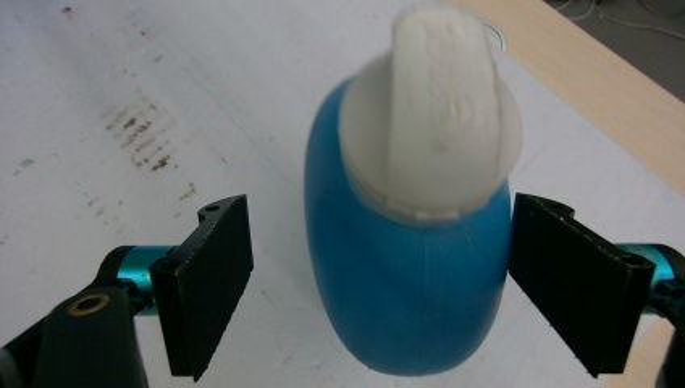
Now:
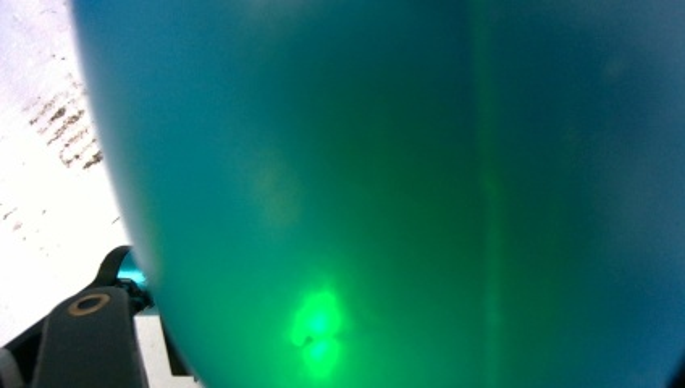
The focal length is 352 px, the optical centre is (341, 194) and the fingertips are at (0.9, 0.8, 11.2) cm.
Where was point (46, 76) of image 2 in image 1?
[119, 89]
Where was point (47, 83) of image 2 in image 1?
[120, 95]
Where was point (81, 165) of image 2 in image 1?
[149, 168]
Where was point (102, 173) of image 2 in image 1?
[166, 176]
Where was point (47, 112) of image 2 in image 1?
[121, 120]
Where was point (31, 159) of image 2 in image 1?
[107, 157]
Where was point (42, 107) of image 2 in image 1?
[117, 115]
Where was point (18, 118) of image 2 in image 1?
[96, 123]
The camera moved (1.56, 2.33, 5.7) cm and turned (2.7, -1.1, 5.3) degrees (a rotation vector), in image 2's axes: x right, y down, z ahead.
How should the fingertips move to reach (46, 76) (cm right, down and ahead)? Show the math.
In image 1: (119, 89)
Lens distortion: small
Corrected for the turn = (119, 89) rotated by (-2.7, 1.1, -5.3) degrees = (123, 128)
Disparity in x = 123 − 46 = 77 px
Pixels from centre = 123 − 341 = -218 px
Depth = (focal length × move right − pixels from centre × move ahead) / disparity = (352 × 1.56 − (-218) × 5.7) / 77 = (549.12 − (-1242.6)) / 77 = 1791.72 / 77 = 23.3 cm
Right of the camera ≈ -19.8 cm
Down from the camera ≈ -7.9 cm
From the fingertips = (right, down, depth) − fingertips = (-19.8, -7.9, 23.3) − (0.9, 0.8, 11.2) = (-20.7, -8.7, 12.1) cm
Between the fingers? no
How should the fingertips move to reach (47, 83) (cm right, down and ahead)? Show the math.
In image 1: (120, 95)
Lens distortion: small
Corrected for the turn = (120, 95) rotated by (-2.7, 1.1, -5.3) degrees = (124, 134)
Disparity in x = 124 − 47 = 77 px
Pixels from centre = 124 − 341 = -217 px
Depth = (focal length × move right − pixels from centre × move ahead) / disparity = (352 × 1.56 − (-217) × 5.7) / 77 = (549.12 − (-1236.9)) / 77 = 1786.02 / 77 = 23.2 cm
Right of the camera ≈ -19.6 cm
Down from the camera ≈ -7.4 cm
From the fingertips = (right, down, depth) − fingertips = (-19.6, -7.4, 23.2) − (0.9, 0.8, 11.2) = (-20.5, -8.2, 12.0) cm
Between the fingers? no
